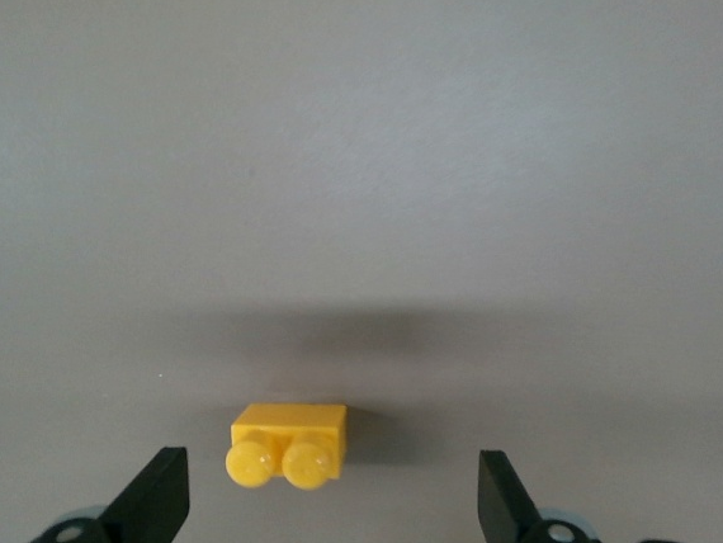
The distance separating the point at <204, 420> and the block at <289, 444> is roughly 73 millimetres.
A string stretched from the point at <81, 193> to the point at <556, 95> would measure 295 millimetres.
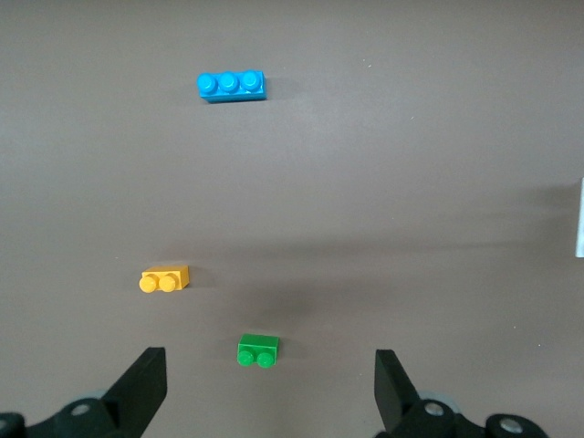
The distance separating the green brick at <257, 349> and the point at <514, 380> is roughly 441 millimetres.
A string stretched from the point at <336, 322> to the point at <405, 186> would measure 252 millimetres.
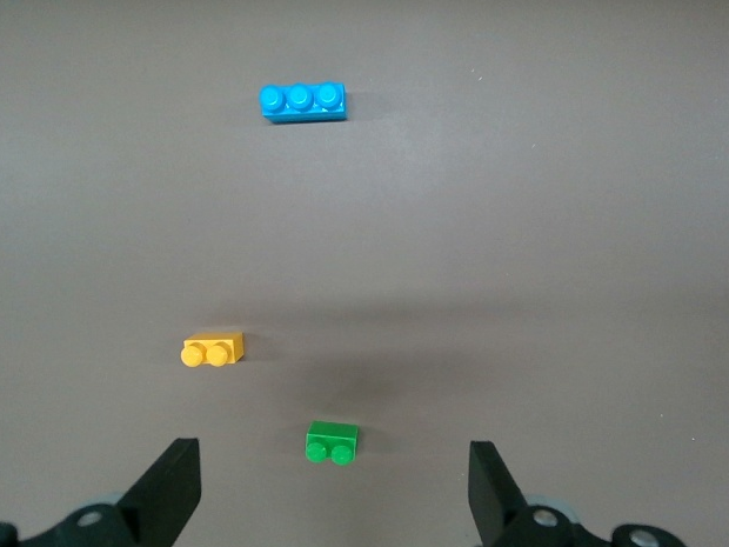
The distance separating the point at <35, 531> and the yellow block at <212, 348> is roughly 411 millimetres.
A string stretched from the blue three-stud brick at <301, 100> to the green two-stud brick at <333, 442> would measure 407 millimetres.
